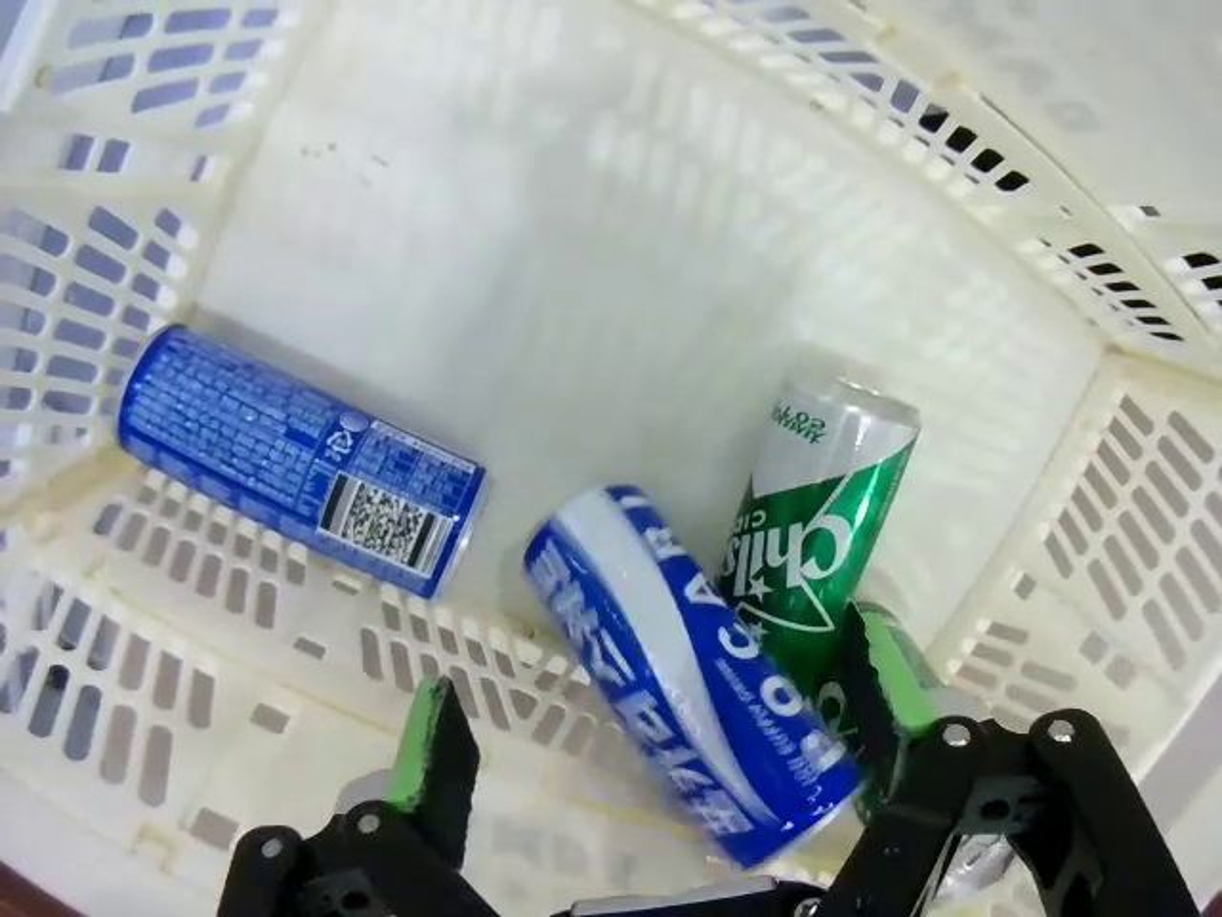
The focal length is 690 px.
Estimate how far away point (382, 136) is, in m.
0.21
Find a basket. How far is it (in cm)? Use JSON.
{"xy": [554, 230], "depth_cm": 23.2}
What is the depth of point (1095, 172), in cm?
13.9
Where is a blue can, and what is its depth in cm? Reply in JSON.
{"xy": [728, 730], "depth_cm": 20.0}
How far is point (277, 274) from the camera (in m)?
0.23
